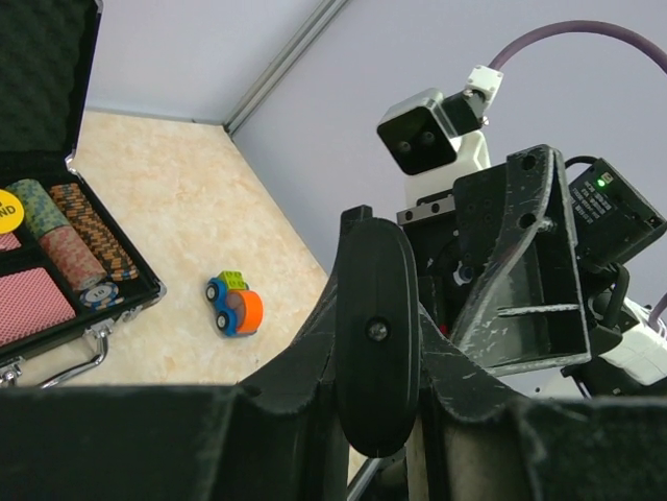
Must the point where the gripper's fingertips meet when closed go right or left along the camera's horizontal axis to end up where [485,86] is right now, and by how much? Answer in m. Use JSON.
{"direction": "right", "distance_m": 0.077}

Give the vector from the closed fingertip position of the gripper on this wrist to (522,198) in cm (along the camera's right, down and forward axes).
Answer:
(7.2, -4.3, 4.9)

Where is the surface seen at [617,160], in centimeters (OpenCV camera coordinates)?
(48.7, -15.5, 72.5)

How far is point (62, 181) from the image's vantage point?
0.586 metres

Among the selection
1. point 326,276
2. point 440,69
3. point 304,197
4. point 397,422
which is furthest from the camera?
point 304,197

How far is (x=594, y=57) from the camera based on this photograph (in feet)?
2.350

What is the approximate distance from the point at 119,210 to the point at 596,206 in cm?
62.4

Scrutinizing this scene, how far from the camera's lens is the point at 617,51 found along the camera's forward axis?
699 mm

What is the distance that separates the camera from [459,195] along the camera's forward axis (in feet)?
0.808

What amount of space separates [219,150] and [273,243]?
234 millimetres

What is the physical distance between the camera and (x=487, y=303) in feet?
0.558

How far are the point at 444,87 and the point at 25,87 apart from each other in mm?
647

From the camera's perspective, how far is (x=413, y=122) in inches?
10.32

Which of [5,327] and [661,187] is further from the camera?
[661,187]

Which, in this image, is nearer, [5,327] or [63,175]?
[5,327]

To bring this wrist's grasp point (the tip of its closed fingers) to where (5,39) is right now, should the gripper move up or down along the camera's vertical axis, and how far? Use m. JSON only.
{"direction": "up", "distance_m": 0.232}

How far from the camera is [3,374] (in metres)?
0.424

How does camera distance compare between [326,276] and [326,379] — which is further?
[326,276]

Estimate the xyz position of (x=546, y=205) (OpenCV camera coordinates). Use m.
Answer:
(0.096, -0.020, 0.194)

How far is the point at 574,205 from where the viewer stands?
0.871ft

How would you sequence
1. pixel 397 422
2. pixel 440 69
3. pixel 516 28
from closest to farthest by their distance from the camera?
pixel 397 422, pixel 516 28, pixel 440 69

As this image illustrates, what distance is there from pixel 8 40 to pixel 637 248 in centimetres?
60.4

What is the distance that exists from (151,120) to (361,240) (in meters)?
0.871

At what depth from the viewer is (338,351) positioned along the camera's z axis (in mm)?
85

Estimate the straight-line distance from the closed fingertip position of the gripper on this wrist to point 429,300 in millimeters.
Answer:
111

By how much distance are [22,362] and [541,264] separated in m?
0.461

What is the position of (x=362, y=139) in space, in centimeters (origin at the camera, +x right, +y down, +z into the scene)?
(6.2, -23.1, 93.8)
